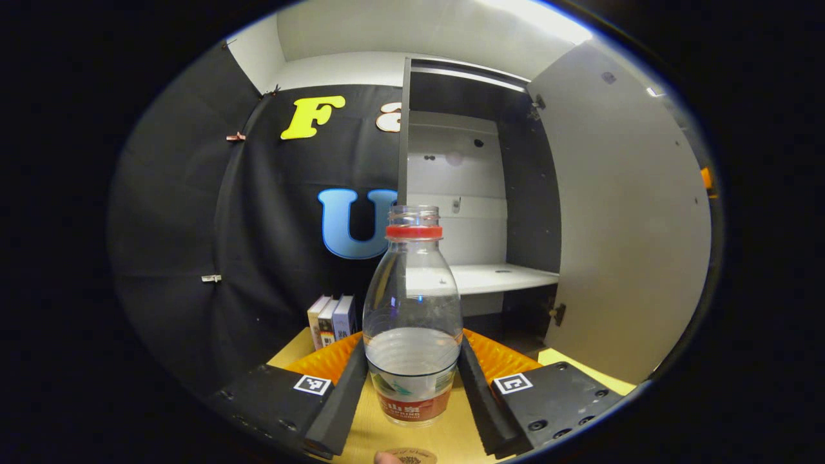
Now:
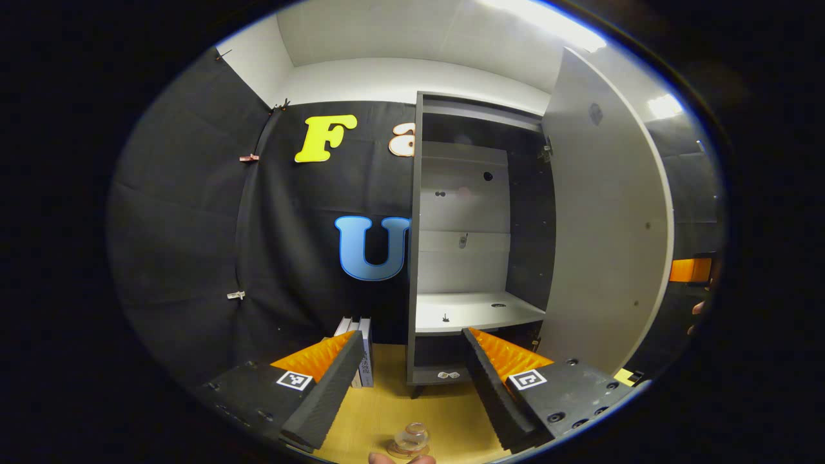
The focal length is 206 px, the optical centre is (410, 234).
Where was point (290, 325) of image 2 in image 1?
[269, 314]
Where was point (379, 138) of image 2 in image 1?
[367, 116]
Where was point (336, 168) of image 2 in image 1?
[321, 144]
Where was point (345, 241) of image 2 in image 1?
[328, 216]
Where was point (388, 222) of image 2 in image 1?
[374, 194]
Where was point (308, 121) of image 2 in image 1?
[297, 102]
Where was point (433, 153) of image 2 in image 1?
[421, 120]
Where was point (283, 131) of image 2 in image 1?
[271, 114]
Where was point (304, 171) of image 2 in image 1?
[289, 148]
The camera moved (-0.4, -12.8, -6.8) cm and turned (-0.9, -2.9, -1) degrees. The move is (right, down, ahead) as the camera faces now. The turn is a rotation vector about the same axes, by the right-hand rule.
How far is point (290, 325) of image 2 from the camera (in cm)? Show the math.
Match in image 1: (269, 314)
Lens distortion: too large to triangulate
Depth ≈ 78.0 cm
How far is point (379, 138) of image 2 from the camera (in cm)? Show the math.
Match in image 1: (367, 116)
Lens distortion: too large to triangulate
Depth ≈ 85.6 cm
